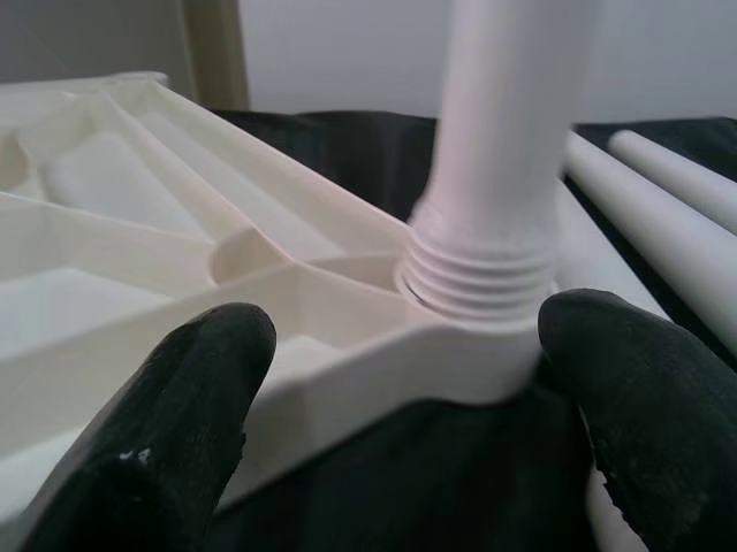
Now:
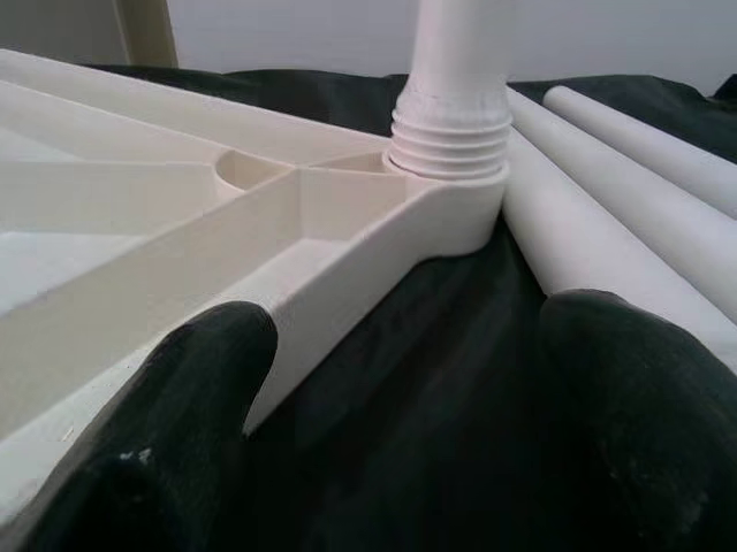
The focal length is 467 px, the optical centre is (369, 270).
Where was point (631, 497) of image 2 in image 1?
on the gripper
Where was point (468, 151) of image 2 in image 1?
moved
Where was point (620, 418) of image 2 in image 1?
on the gripper
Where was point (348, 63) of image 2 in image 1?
[408, 97]
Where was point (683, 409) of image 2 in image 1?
on the gripper
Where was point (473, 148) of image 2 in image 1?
moved
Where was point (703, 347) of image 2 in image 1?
on the gripper
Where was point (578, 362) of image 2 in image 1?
on the gripper
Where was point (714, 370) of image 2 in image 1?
on the gripper
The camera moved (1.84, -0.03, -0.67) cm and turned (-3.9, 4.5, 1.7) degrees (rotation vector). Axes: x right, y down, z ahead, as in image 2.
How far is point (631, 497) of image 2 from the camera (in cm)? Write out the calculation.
In image 1: it moves with the camera, so can't triangulate
Depth ≈ 6.8 cm
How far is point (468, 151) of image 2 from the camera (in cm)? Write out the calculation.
In image 1: it moved, so can't triangulate
Depth ≈ 16.2 cm
